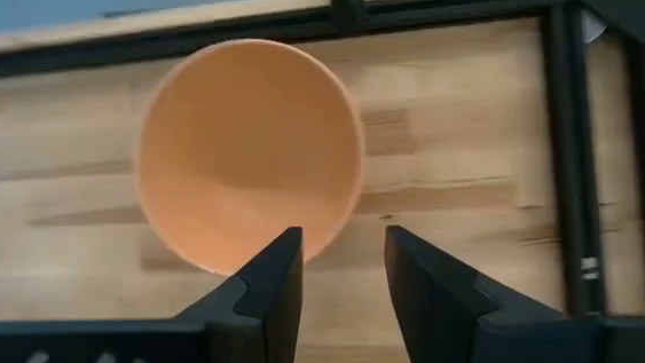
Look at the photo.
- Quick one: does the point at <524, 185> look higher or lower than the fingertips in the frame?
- higher
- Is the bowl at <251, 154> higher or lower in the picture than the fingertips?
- higher
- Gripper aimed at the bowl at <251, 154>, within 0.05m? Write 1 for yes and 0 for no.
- 0
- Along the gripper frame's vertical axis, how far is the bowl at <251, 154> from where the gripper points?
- 3.2cm down
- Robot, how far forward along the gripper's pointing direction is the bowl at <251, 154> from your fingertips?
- roughly 19.7cm
